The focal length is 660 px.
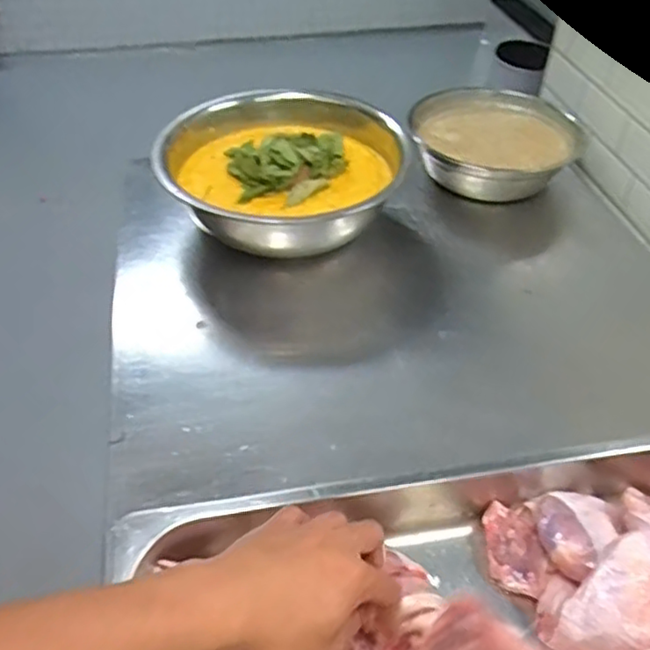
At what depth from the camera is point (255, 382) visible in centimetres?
70.8

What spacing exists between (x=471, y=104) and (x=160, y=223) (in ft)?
1.808

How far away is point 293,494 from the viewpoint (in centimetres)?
53.6

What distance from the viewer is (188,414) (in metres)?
0.669

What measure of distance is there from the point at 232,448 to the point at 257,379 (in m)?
0.096

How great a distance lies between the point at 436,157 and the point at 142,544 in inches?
27.43

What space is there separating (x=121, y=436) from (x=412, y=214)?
1.692ft

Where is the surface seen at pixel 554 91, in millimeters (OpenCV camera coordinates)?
(391, -397, 1123)

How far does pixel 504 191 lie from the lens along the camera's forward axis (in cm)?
97.5

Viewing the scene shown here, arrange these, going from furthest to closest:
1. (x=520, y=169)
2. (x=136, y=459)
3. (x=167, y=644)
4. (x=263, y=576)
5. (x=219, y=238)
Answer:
(x=520, y=169) → (x=219, y=238) → (x=136, y=459) → (x=263, y=576) → (x=167, y=644)

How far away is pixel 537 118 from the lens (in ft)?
3.481

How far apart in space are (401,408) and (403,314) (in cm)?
23.0

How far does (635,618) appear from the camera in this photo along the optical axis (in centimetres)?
44.5

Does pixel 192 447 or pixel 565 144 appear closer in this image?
pixel 192 447

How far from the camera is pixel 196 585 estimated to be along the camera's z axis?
0.361 metres

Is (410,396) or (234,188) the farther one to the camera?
(234,188)

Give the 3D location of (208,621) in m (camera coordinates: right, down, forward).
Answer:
(-0.061, 0.156, 0.348)

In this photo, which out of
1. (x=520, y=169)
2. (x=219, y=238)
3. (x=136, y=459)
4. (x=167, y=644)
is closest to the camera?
(x=167, y=644)

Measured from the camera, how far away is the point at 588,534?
1.705 ft

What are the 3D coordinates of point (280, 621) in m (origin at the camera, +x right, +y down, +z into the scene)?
(-0.025, 0.165, 0.368)

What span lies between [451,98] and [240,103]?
1.205ft

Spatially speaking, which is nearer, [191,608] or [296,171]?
[191,608]

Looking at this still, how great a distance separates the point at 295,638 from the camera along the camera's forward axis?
0.374 metres
